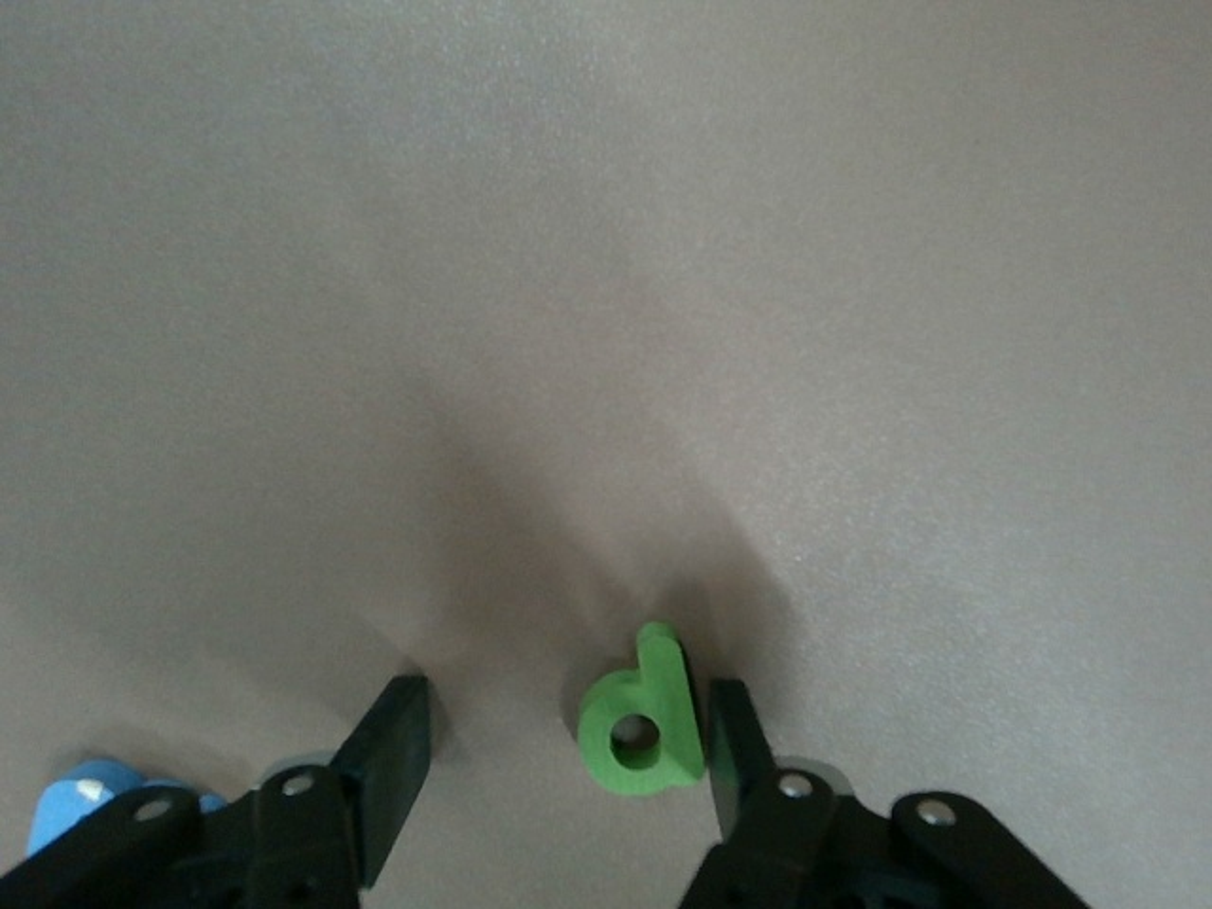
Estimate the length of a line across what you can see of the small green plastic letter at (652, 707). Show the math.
Real size ≈ 2.3 cm
Edges: (580, 722), (692, 700)
Size in pixels = √((692 - 580)² + (722 - 700)²) = 114 px
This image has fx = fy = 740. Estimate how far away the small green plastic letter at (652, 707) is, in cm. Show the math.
Depth = focal length · real size / size in pixels = 740 · 2.3 / 114 = 14.9 cm
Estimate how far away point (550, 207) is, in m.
0.138
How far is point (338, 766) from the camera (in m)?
0.120
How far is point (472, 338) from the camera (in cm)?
14.2
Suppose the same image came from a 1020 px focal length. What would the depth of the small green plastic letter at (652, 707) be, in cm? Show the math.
Depth = focal length · real size / size in pixels = 1020 · 2.3 / 114 = 20.6 cm
